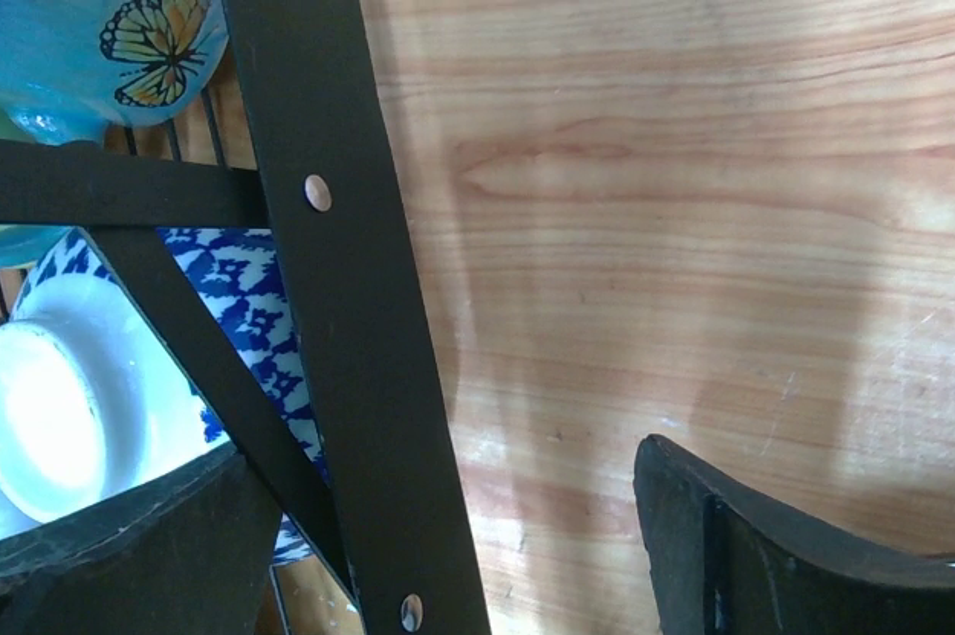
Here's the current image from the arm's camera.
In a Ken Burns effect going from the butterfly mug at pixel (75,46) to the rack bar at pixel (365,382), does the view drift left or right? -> Right.
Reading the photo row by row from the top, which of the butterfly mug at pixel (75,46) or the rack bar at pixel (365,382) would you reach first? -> The butterfly mug.
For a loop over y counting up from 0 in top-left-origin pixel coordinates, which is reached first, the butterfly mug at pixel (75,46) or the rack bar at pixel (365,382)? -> The butterfly mug.
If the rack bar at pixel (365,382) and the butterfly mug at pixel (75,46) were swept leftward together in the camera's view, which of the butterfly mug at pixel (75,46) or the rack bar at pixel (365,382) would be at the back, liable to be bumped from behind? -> The rack bar.
